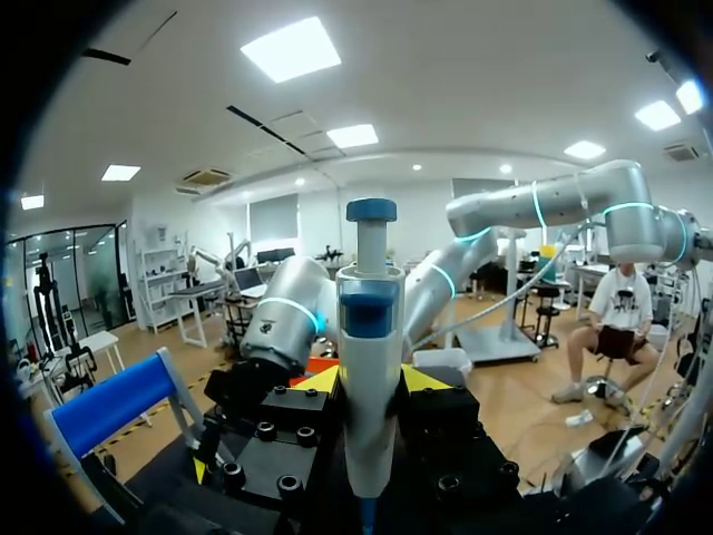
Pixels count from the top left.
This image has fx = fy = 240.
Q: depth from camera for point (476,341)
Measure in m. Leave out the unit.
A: 2.23
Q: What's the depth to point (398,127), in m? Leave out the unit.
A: 2.58
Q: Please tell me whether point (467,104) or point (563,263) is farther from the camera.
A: point (563,263)
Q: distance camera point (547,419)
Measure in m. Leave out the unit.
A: 1.03
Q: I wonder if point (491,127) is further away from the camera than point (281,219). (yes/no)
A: no
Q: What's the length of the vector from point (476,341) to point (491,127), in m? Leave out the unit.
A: 2.66
